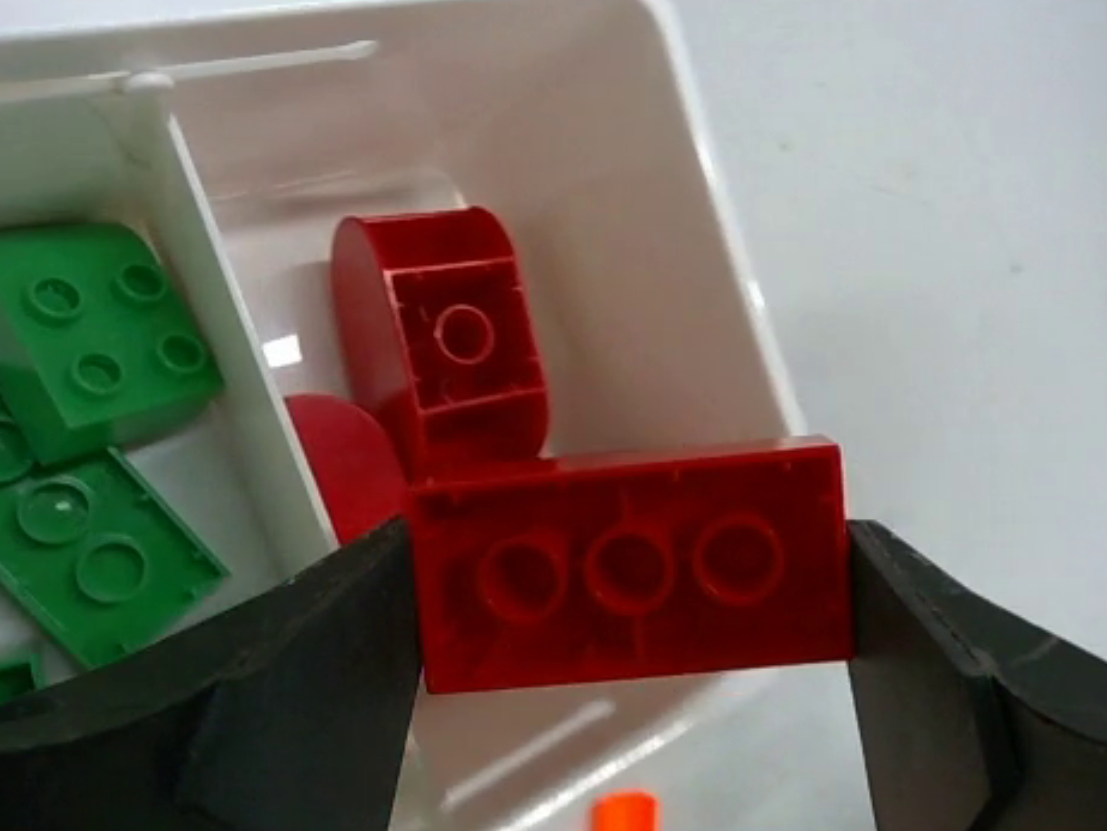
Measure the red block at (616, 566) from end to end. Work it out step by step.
Real size ≈ 6.0 cm
Edge pixels: (418, 582), (846, 548)
Size in pixels = √((846 − 418)² + (582 − 548)²) = 429 px
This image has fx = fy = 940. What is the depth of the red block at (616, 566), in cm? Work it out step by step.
Depth = focal length × real size / size in pixels = 940 × 6.0 / 429 = 13.1 cm
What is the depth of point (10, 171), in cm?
15.8
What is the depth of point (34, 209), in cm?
17.7
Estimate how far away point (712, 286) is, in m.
0.190
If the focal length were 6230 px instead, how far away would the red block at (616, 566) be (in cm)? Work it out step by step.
Depth = focal length × real size / size in pixels = 6230 × 6.0 / 429 = 87.1 cm
